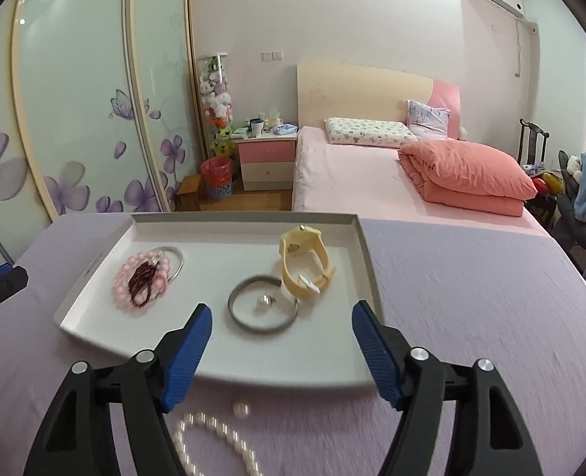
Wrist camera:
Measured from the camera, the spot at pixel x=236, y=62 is 1641 mm away.
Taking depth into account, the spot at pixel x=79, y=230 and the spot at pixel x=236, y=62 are 1945 mm apart.
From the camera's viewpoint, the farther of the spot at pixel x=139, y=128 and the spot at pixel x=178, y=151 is the spot at pixel x=178, y=151.
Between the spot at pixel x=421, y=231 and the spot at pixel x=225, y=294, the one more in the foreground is the spot at pixel x=225, y=294.
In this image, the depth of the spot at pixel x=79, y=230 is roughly 352 mm.
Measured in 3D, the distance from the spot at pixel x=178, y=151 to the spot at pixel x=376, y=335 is 1931 mm.
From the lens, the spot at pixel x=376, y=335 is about 85 mm away.
